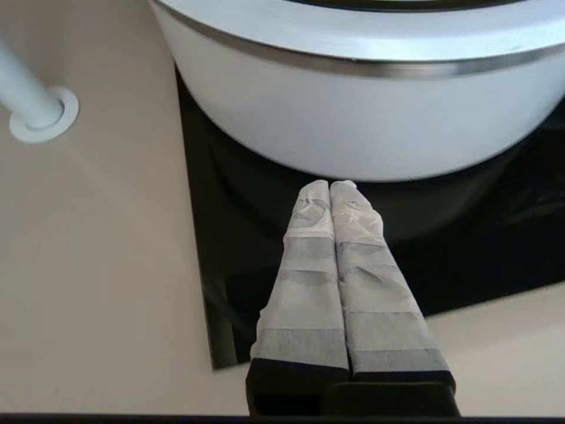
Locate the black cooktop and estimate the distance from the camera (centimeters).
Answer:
(509,224), 25.4 centimeters

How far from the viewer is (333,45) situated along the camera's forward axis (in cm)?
16.6

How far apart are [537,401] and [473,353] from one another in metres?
0.041

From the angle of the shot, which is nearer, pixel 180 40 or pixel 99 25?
pixel 180 40

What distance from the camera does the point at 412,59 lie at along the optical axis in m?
0.164

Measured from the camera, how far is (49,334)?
246 mm

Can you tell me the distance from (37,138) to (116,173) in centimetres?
7.9

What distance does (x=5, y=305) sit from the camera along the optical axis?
25.6 cm

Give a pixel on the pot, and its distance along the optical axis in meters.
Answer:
(379,112), 0.201 meters

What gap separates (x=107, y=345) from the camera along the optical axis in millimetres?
240

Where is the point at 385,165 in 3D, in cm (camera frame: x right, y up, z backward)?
(6.6, 2.9, -24.4)

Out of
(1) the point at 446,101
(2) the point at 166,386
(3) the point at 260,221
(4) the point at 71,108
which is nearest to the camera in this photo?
(1) the point at 446,101

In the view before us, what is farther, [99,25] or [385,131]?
[99,25]

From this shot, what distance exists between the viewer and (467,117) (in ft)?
0.676

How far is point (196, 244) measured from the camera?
263mm

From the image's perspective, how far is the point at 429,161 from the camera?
0.787ft

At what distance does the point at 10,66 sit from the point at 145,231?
149 mm

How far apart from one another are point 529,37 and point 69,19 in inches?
15.37

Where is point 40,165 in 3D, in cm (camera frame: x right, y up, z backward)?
(-18.5, 3.5, -30.3)
